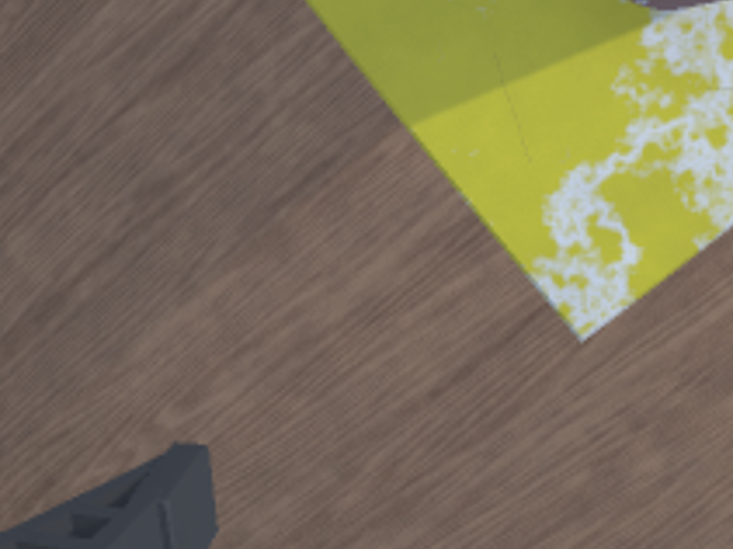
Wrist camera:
**From the camera, how far is the point at (554, 206) (cm)? Leave out the unit.**
36.8

**From the camera, how far is the point at (390, 279) (cm)? Leave out the unit.**
112.4

**From the camera, how far is the point at (470, 363) (cm)? Leave out the unit.**
113.3

